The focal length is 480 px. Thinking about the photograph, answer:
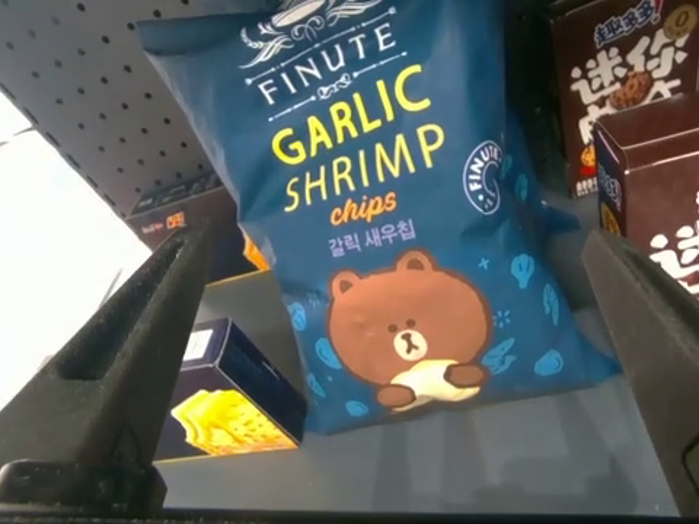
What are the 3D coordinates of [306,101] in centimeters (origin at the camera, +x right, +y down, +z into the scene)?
(-2.1, -7.8, 23.6)

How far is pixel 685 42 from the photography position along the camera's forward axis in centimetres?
30.8

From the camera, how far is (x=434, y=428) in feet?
0.992

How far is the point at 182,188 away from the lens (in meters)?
0.449

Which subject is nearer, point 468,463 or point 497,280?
point 497,280

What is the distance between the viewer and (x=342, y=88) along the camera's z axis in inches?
8.92

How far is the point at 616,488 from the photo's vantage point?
0.240 metres

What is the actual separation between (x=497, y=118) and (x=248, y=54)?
0.118 meters

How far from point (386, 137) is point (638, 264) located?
0.136m

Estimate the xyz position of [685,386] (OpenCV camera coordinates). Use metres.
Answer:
(0.059, 0.022, 0.083)

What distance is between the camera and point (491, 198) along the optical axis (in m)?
0.222

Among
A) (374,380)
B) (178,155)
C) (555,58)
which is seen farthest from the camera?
(178,155)

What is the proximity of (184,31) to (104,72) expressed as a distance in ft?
0.587

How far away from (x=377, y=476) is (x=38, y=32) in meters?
0.403

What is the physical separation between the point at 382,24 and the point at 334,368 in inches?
6.92

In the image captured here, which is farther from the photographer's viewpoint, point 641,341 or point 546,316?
point 546,316

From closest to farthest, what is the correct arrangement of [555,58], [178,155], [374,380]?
[374,380]
[555,58]
[178,155]

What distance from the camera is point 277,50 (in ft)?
0.726

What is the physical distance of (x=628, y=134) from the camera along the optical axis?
0.198 m

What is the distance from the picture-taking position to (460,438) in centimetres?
29.1

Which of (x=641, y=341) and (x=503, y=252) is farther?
(x=503, y=252)

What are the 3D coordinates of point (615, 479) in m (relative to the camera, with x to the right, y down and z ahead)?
(0.137, 0.112, 0.243)

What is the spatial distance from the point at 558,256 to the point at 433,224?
7.35 inches
